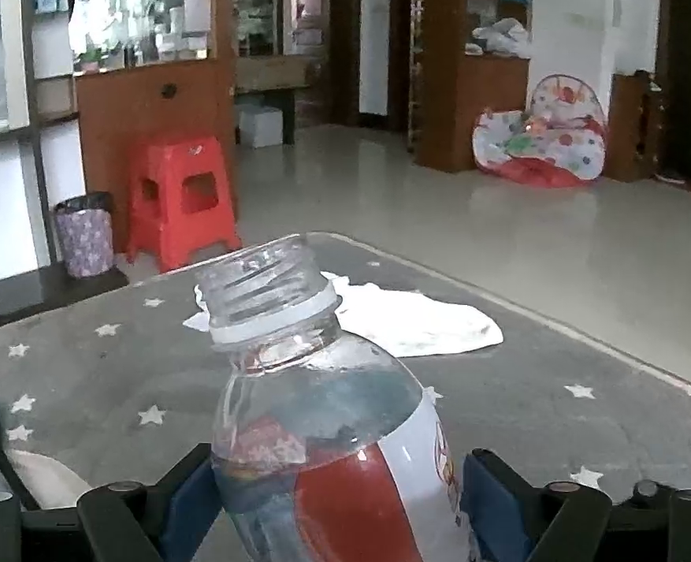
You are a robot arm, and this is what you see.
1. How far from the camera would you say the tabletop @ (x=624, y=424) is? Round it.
Approx. 0.4 m.
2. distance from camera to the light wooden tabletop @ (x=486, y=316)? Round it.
I don't see the light wooden tabletop anywhere in the frame.
